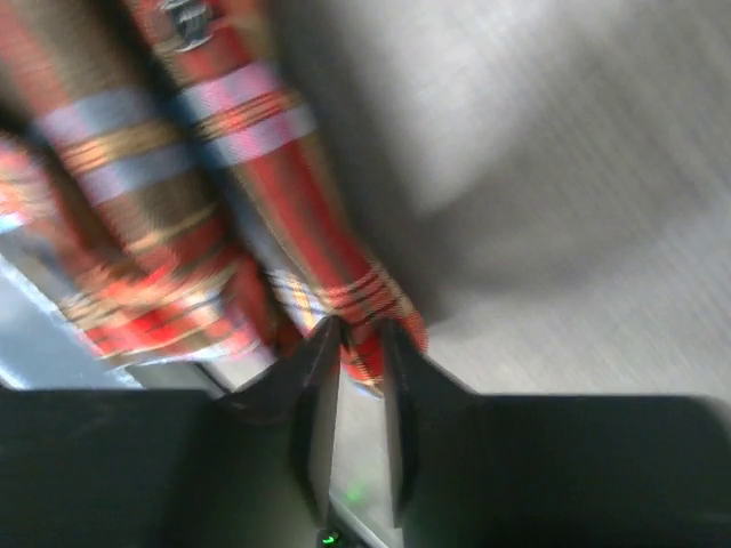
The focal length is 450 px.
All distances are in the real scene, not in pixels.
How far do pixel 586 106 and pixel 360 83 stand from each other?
0.063 meters

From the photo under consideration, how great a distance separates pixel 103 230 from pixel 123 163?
0.112ft

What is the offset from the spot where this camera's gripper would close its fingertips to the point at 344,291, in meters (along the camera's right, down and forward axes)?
(-0.004, -0.012, -0.008)

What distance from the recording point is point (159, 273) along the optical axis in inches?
5.55

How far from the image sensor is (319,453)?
82 mm

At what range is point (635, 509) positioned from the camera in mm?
29

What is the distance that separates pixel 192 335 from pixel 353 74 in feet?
0.377

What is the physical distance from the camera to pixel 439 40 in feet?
0.382

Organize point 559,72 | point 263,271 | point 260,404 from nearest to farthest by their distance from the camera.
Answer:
point 260,404, point 559,72, point 263,271

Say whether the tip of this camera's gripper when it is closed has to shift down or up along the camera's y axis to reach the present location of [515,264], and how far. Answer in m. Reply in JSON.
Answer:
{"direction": "up", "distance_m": 0.021}

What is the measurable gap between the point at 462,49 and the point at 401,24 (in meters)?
0.018

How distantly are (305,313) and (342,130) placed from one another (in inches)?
2.51

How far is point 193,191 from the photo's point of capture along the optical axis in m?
0.137

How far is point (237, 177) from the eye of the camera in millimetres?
132

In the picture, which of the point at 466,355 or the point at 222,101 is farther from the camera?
the point at 466,355

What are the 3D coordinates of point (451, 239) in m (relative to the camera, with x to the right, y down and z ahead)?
(0.029, -0.012, 0.152)

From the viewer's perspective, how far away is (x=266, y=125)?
0.124 meters

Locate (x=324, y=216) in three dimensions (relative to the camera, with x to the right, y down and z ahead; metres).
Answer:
(-0.013, -0.017, 0.136)

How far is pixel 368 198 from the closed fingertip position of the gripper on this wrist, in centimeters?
4.5

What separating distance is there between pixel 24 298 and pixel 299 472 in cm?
45.4

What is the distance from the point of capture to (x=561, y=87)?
11.0cm

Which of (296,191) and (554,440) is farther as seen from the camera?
(296,191)

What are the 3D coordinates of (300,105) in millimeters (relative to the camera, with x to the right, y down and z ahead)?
(-19, -48, 129)

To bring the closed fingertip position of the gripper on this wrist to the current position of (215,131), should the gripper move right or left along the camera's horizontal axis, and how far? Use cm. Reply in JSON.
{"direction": "left", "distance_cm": 4.0}

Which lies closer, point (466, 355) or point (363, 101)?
point (363, 101)

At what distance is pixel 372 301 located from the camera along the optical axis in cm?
14.5

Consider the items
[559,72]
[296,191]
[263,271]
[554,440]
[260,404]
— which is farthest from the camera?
[263,271]
